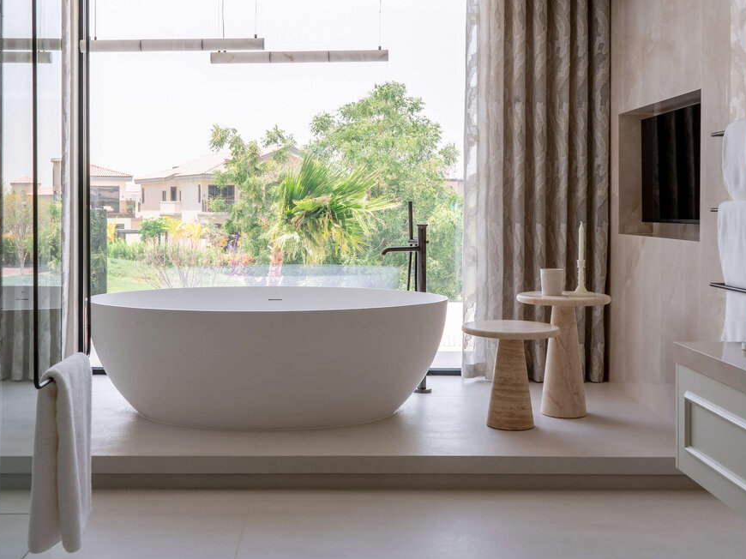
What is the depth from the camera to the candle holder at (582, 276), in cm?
412.1
